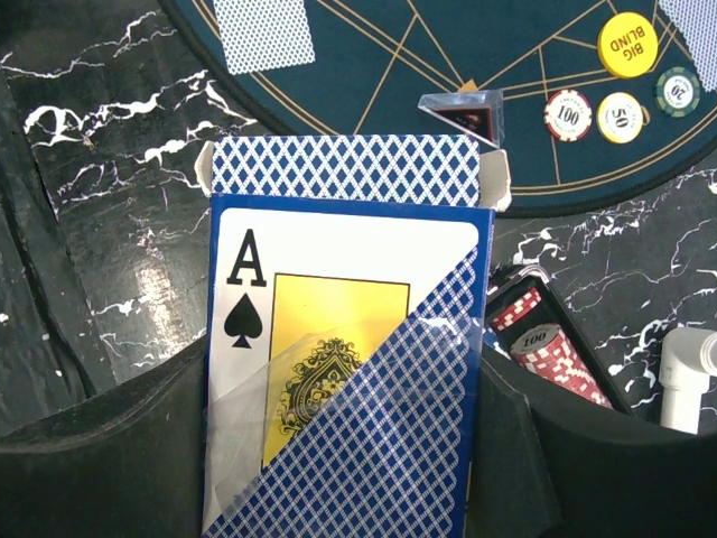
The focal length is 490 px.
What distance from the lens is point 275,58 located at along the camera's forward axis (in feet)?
1.132

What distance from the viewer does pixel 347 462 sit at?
10.7 centimetres

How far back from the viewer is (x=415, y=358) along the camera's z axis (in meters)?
0.107

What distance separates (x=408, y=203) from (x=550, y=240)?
12.44 inches

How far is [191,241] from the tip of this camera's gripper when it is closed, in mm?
227

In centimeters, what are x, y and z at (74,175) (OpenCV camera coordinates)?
(-19.5, -6.4, 32.7)

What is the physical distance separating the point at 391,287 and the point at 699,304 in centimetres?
42.1

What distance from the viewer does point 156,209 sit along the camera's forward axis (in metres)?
0.337

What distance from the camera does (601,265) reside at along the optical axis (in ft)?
1.313

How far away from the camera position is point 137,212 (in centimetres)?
33.5

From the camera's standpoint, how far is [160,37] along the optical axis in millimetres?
336

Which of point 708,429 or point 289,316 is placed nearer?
point 289,316

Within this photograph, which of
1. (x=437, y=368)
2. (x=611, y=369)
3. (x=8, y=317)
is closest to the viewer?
(x=437, y=368)

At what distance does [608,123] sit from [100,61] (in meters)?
0.385

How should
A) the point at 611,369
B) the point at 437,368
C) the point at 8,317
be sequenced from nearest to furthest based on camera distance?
the point at 437,368 < the point at 8,317 < the point at 611,369

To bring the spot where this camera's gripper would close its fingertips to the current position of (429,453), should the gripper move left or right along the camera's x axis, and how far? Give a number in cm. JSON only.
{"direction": "right", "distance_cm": 2.2}

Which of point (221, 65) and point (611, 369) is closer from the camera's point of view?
point (221, 65)

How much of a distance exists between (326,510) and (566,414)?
5.9cm

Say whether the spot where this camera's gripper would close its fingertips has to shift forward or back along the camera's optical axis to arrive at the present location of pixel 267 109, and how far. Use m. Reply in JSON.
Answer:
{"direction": "forward", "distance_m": 0.196}

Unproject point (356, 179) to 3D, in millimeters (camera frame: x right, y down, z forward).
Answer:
(0, -21, 112)

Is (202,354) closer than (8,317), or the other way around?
(202,354)

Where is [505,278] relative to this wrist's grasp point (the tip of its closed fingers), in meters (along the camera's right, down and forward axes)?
(0.114, -0.014, 0.209)

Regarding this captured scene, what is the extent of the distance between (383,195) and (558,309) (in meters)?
0.288

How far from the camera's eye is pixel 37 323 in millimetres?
327

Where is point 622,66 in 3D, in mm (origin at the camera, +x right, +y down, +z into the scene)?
(210, -161, 391)

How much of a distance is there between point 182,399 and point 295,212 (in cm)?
4.7

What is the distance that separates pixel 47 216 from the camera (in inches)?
12.89
